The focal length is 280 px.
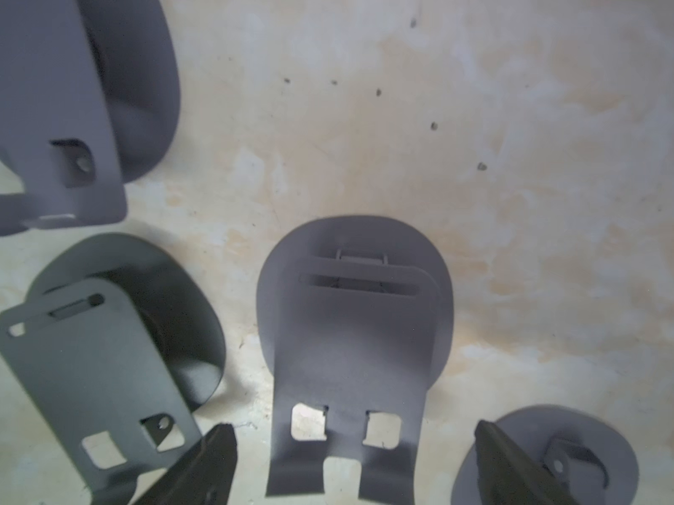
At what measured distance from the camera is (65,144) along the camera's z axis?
0.102 meters

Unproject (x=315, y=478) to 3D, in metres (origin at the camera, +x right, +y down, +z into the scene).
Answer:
(-0.008, 0.082, 0.106)

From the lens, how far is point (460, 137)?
0.342 feet

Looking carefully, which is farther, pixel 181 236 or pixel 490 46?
pixel 181 236

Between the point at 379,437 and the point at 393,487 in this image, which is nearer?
the point at 393,487

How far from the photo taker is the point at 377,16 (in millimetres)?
102

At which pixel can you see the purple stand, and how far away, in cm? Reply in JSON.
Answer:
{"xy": [350, 328], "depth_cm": 10.3}

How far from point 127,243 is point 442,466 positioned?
16.6 centimetres

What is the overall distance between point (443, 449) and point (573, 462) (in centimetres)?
5.3

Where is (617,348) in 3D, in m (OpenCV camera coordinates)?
(0.119, 0.037, 0.109)

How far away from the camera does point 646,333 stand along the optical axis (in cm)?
10.7

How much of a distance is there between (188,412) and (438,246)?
0.115 m

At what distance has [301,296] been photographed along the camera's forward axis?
4.02 inches

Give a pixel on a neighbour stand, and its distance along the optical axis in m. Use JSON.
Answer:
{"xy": [102, 372], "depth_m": 0.112}

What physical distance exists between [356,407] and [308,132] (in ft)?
0.327

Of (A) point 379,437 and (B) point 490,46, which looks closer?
(B) point 490,46

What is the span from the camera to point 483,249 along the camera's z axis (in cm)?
10.9

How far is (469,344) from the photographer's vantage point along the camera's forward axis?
0.116 meters

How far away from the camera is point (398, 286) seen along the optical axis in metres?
0.101
